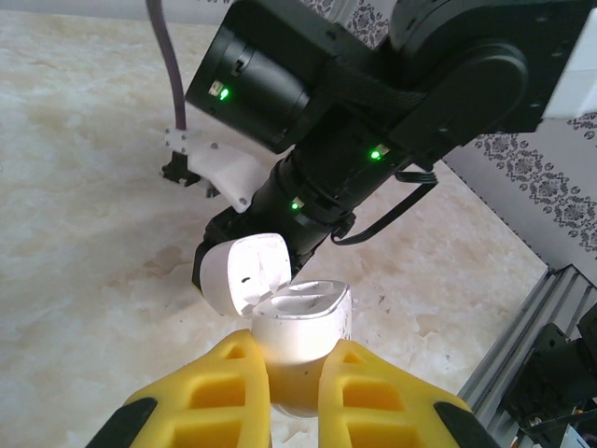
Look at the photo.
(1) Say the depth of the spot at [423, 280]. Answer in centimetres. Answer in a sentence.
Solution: The spot at [423, 280] sits 49.1 centimetres from the camera.
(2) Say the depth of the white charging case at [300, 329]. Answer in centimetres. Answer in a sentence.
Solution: The white charging case at [300, 329] sits 8.1 centimetres from the camera.
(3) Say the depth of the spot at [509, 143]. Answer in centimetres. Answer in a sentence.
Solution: The spot at [509, 143] sits 70.2 centimetres from the camera.
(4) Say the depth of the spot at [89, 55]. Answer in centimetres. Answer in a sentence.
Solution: The spot at [89, 55] sits 48.9 centimetres from the camera.
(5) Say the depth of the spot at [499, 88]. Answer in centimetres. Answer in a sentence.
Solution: The spot at [499, 88] sits 14.5 centimetres from the camera.
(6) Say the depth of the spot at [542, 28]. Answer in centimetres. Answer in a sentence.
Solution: The spot at [542, 28] sits 13.8 centimetres from the camera.
